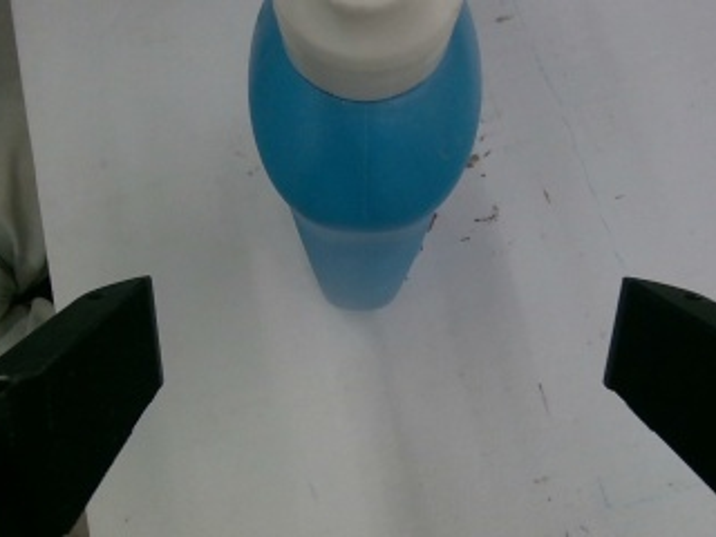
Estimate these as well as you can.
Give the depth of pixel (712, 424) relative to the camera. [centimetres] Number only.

7.7

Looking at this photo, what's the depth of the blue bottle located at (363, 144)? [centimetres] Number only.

9.6

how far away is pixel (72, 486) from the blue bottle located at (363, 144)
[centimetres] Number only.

7.5

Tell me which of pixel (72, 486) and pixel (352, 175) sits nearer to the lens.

pixel (72, 486)

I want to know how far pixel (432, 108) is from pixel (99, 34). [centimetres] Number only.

28.2

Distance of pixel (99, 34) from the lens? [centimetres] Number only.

28.8

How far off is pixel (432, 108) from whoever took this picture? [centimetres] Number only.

9.6

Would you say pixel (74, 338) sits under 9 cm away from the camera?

Yes

